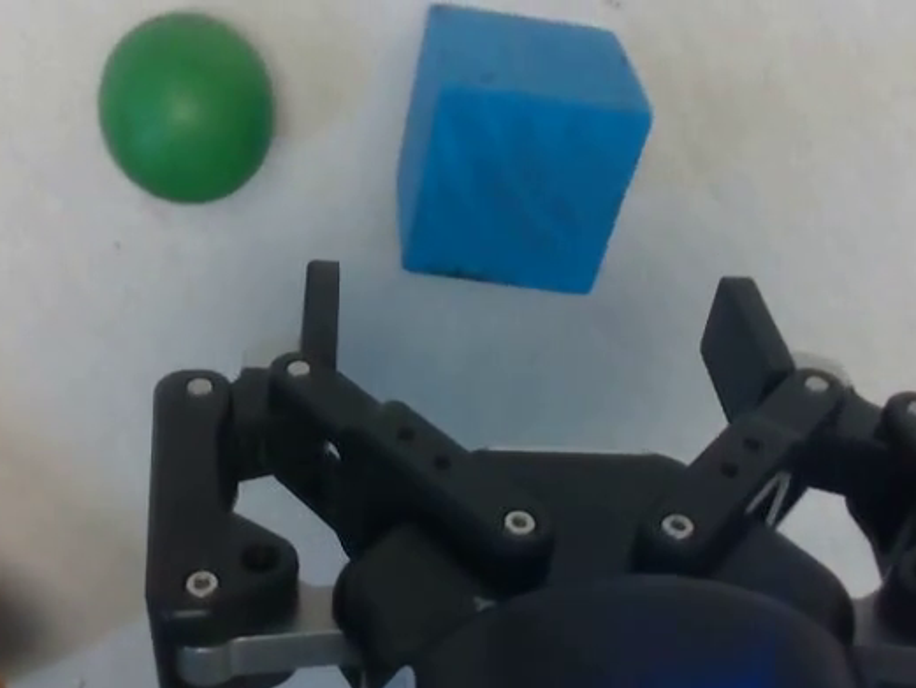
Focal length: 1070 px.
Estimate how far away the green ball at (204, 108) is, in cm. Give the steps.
True size ≈ 4.1 cm
Opposite edges: (99, 108), (275, 108)
Apparent size = 275 - 99 = 176 px
Distance from the camera = focal length · true size / apparent size = 1070 · 4.1 / 176 = 24.9 cm
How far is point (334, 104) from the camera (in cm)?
28.8
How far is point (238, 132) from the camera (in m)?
0.253
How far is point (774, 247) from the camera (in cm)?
32.2
